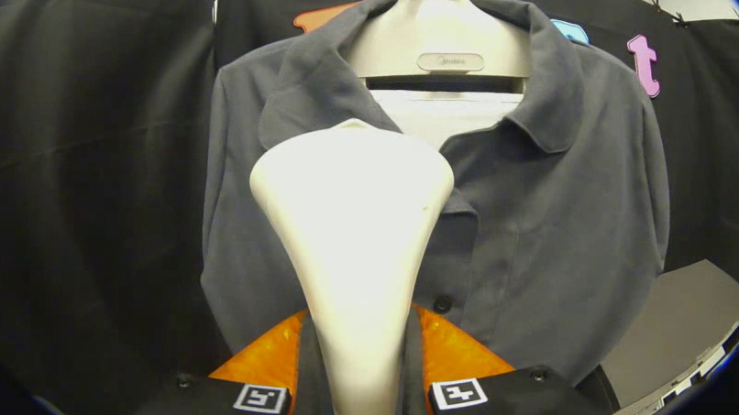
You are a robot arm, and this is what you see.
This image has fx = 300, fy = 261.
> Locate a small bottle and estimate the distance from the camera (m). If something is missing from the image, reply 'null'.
null
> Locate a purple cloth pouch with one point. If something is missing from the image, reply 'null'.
null
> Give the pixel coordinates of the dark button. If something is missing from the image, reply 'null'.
(x=443, y=303)
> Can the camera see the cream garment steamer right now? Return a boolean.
true
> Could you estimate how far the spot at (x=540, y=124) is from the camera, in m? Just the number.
0.180
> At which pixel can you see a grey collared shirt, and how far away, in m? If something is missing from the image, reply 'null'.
(x=554, y=212), 0.201 m
